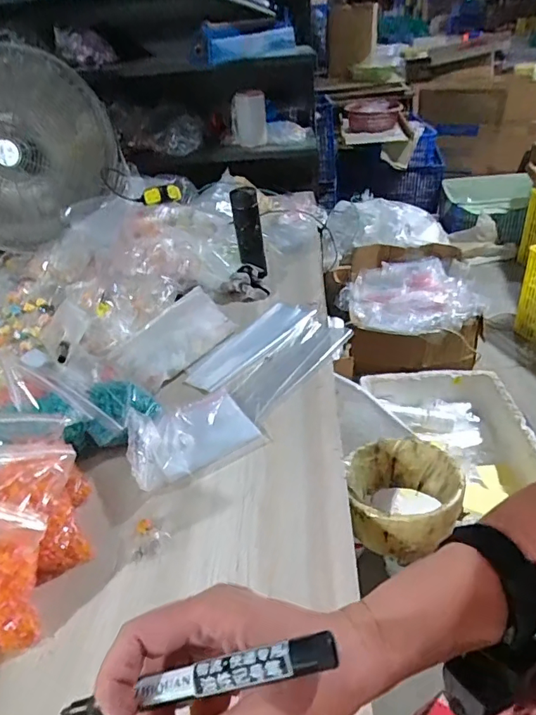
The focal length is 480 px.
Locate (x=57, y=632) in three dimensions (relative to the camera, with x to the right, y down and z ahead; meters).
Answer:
(-0.248, 0.325, 0.569)

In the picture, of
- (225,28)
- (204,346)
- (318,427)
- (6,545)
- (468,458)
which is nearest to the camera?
(6,545)

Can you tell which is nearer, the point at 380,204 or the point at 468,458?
the point at 468,458

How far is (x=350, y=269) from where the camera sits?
1.949 metres

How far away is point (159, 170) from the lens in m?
1.522

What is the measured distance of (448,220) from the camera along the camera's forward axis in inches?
97.42

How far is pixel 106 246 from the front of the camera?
1204 mm

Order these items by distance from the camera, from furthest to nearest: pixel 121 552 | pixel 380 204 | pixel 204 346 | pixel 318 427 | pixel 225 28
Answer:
1. pixel 380 204
2. pixel 225 28
3. pixel 204 346
4. pixel 318 427
5. pixel 121 552

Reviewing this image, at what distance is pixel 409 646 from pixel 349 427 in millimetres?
968

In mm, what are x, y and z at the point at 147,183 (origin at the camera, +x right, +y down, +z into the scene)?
(-311, -449, 1252)

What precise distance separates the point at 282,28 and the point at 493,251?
5.219 feet

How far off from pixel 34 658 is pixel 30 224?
3.466 feet

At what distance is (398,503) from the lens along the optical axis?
1162mm

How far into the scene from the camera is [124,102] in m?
1.405

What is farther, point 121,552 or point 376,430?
point 376,430

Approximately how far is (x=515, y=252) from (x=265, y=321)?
2.000 meters

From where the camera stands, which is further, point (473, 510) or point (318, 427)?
point (473, 510)

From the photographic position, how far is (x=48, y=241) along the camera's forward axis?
127.5 centimetres

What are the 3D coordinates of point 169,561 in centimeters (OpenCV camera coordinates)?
(-12.6, 26.0, 61.5)

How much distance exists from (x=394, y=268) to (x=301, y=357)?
118.8 cm

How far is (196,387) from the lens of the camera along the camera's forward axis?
2.875 ft

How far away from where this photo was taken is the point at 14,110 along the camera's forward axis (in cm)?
121.7

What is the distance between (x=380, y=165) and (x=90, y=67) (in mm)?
1688
